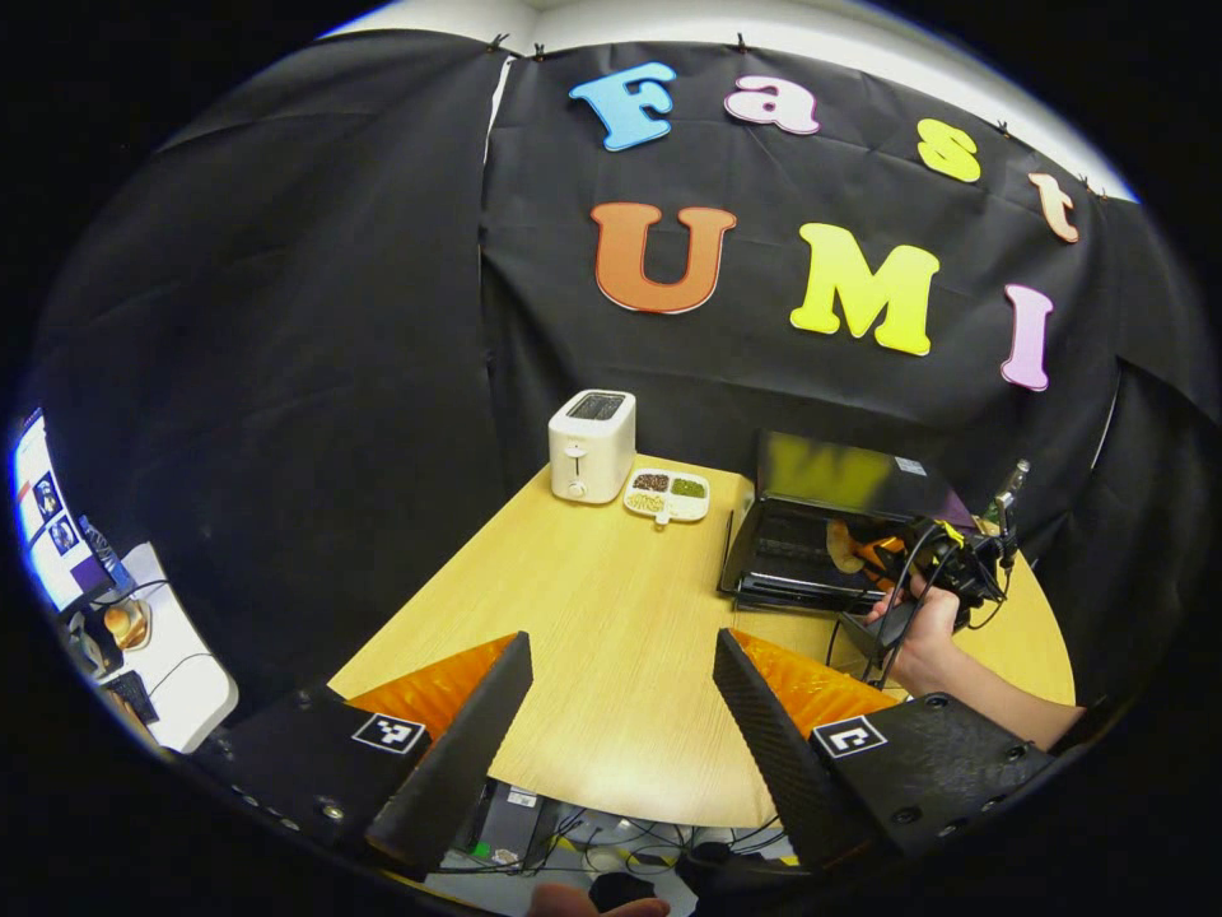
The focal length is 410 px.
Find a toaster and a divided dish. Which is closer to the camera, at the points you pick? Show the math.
Toaster: pixel (592, 445), depth: about 61.1 cm
Divided dish: pixel (667, 494), depth: about 69.3 cm
Depths: 61.1 < 69.3
Closer to the camera: toaster
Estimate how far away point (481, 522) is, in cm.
96.6
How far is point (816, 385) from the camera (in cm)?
80.0
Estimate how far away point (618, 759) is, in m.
0.291
